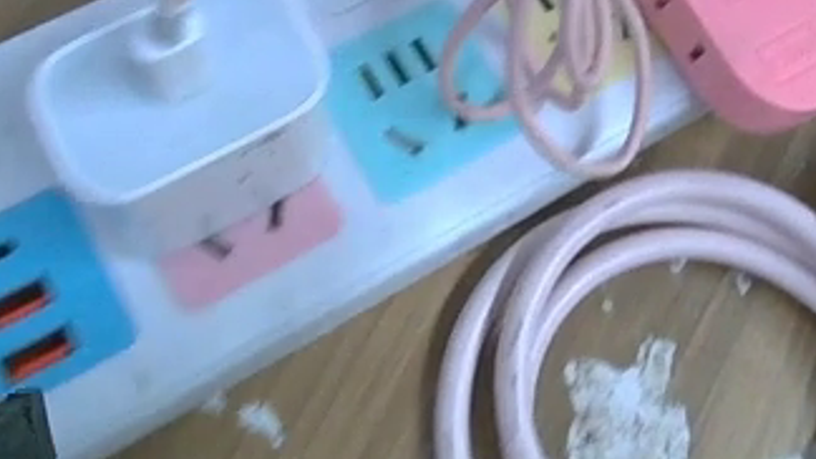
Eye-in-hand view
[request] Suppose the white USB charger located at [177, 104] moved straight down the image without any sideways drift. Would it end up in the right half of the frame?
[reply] no
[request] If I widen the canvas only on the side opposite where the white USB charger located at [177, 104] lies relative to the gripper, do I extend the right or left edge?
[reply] right
